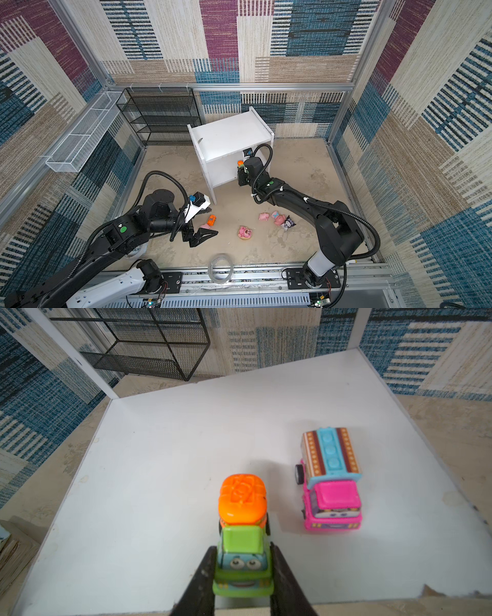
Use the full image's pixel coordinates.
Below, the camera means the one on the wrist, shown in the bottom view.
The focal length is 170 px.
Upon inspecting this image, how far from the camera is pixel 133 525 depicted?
0.128 meters

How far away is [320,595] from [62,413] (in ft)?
2.399

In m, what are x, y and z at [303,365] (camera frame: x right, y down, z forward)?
(0.064, -0.094, 0.184)

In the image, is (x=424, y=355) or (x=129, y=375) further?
(x=129, y=375)

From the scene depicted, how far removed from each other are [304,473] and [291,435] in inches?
1.58

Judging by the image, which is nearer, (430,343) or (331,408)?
(331,408)

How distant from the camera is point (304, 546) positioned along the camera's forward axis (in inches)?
4.03

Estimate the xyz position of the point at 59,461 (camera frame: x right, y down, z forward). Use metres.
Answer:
(-0.455, 0.005, 0.428)

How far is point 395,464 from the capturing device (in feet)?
0.382

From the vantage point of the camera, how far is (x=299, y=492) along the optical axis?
11.9 centimetres

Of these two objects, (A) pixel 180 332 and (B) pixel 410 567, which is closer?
(B) pixel 410 567

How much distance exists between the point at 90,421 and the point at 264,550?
0.615 meters

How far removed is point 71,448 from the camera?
1.457 feet

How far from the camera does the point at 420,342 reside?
0.298 metres

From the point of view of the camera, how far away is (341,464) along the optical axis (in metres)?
0.089

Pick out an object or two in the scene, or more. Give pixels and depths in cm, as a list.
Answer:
- shelf [160, 468]: 15.1 cm
- pink car [331, 483]: 8.7 cm
- green-orange car [241, 511]: 8.3 cm

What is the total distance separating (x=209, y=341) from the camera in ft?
1.316

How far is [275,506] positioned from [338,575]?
47 millimetres
